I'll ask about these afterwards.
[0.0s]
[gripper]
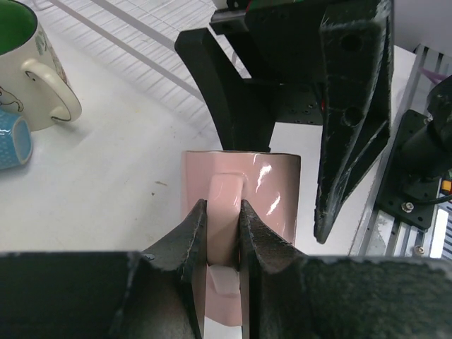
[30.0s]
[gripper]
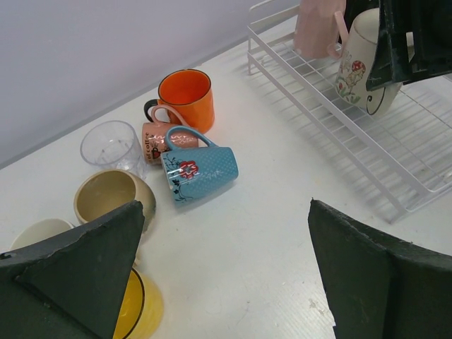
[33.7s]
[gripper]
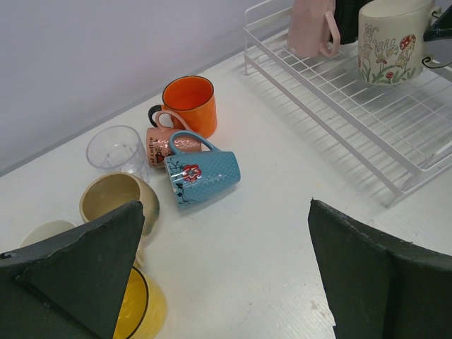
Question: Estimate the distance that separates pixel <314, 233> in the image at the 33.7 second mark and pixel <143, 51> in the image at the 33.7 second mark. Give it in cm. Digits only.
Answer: 54.0

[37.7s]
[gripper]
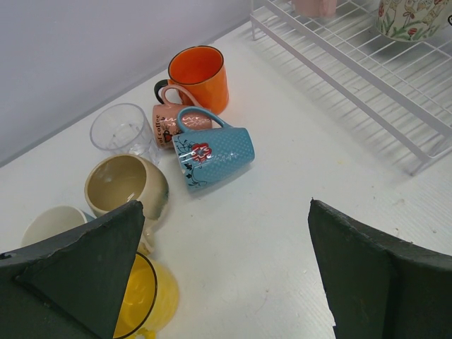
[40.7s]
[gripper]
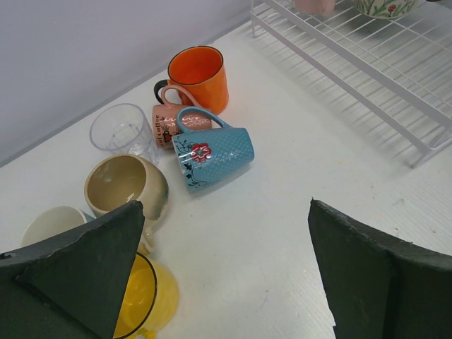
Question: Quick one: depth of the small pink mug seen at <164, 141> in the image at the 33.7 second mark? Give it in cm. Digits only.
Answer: 44.3

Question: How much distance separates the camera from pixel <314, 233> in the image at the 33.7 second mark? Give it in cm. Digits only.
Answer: 13.9

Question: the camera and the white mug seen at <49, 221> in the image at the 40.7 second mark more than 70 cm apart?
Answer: no

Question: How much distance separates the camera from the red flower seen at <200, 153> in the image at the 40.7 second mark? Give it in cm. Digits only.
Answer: 35.9

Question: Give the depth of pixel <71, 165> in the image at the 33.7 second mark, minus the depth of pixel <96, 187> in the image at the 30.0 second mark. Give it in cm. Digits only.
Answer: 13.8

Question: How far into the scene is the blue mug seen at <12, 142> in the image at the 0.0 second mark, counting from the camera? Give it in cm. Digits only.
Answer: 28.7

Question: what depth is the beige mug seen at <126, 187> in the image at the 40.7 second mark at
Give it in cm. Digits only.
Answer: 40.5

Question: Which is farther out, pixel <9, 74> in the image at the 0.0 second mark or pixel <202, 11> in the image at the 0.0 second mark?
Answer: pixel <202, 11> in the image at the 0.0 second mark

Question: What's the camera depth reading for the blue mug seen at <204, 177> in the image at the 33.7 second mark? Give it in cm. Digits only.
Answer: 39.5

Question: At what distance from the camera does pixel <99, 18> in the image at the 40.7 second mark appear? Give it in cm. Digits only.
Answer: 45.7

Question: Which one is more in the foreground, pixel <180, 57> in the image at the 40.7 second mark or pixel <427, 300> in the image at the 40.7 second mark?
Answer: pixel <427, 300> in the image at the 40.7 second mark

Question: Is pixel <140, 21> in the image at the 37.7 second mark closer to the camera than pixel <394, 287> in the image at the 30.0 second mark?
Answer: no

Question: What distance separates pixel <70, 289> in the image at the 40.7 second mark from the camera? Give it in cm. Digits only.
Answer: 8.1

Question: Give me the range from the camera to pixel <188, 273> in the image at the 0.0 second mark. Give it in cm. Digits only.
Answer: 7.0

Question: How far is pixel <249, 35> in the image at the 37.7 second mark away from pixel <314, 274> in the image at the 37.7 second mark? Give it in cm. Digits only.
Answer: 47.8

